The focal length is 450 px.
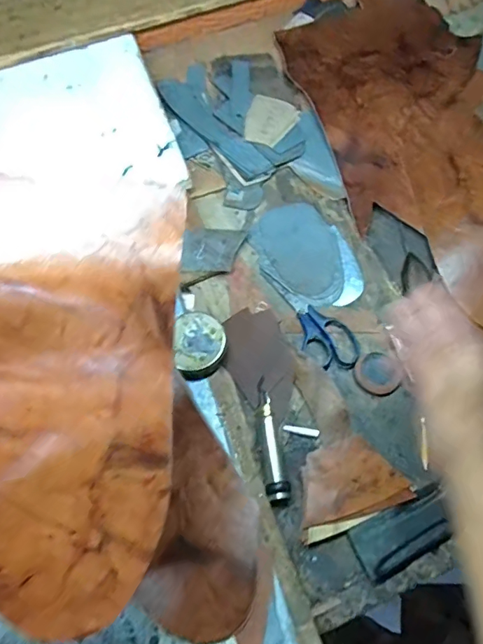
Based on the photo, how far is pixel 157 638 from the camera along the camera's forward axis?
0.440 m

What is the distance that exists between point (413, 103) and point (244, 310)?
1.473 feet

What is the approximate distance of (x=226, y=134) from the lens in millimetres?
711

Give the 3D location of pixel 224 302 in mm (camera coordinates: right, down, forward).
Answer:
(-23, -26, 616)

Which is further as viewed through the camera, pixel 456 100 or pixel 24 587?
pixel 456 100

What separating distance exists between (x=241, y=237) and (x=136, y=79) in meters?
0.320

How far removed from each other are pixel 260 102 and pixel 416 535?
0.641 m

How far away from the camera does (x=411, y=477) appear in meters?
0.507

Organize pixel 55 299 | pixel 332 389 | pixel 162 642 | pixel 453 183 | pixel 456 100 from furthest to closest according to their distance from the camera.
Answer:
pixel 456 100
pixel 453 183
pixel 332 389
pixel 162 642
pixel 55 299

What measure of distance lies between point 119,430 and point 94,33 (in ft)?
2.284

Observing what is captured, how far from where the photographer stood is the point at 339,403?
544 mm

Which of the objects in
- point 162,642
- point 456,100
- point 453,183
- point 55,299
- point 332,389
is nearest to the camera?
point 55,299

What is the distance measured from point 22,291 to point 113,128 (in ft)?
1.596

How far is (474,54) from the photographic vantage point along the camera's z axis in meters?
0.767

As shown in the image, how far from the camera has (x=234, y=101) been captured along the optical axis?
2.425 ft

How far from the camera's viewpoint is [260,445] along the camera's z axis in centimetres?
53.9

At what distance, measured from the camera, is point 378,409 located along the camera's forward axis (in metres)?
0.556

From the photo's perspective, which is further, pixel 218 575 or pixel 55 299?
pixel 218 575

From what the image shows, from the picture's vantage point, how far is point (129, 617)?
0.450 metres

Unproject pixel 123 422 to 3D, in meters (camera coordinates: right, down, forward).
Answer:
(-0.080, 0.068, 0.307)

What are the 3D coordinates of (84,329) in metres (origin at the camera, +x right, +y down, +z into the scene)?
(-0.102, 0.005, 0.294)

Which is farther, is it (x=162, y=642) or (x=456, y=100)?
(x=456, y=100)
